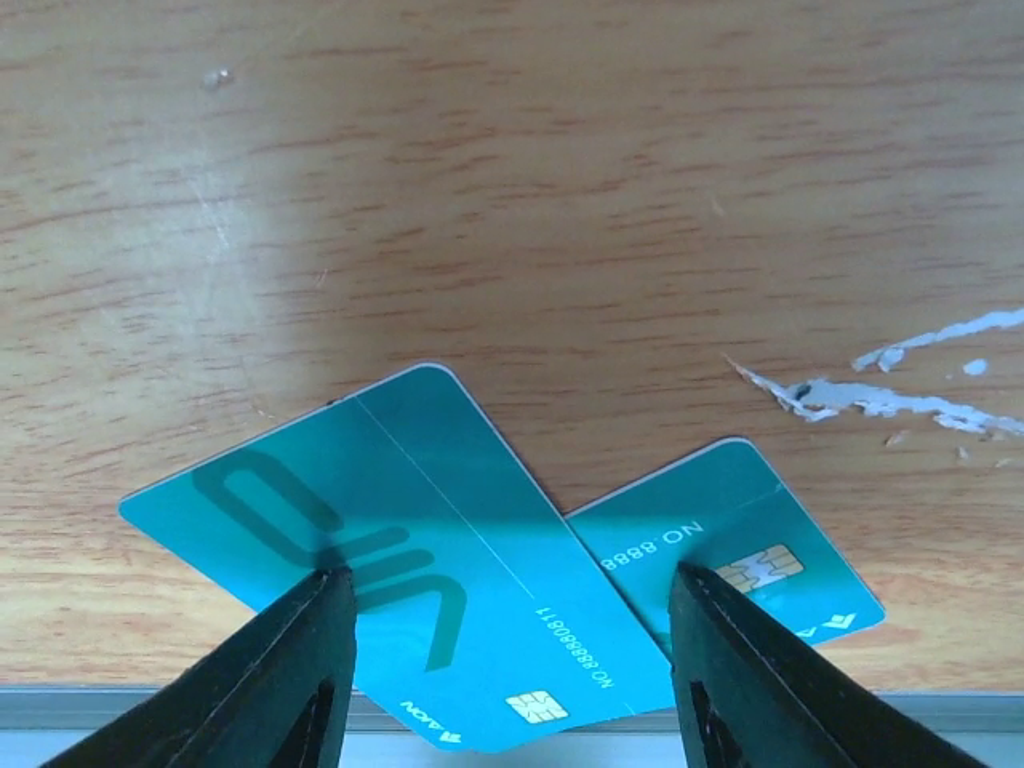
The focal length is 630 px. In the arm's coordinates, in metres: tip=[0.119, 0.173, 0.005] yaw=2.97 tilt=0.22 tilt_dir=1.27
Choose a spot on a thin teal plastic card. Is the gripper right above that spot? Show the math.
Thin teal plastic card: pixel (500, 640)
Where the gripper would land: (511, 595)
Offset right in the image ≈ -0.003 m
Offset up in the image ≈ -0.014 m
Image right, in the arm's axes = (cos(yaw), sin(yaw)) = (cos(2.97), sin(2.97)) = (-0.985, 0.171)
Image up, in the arm's axes = (-sin(yaw), cos(yaw)) = (-0.171, -0.985)
Move = offset right × image right + offset up × image up = -0.003 × (-0.985, 0.171) + (-0.014) × (-0.171, -0.985) = (0.005, 0.013) m
Target = tip + move = (0.119, 0.173) + (0.005, 0.013) = (0.124, 0.186) m
Distance to move = √(0.005² + 0.013²) = 0.014 m
Lined up (within 0.02 m)? 0.014 < 0.02, so yes
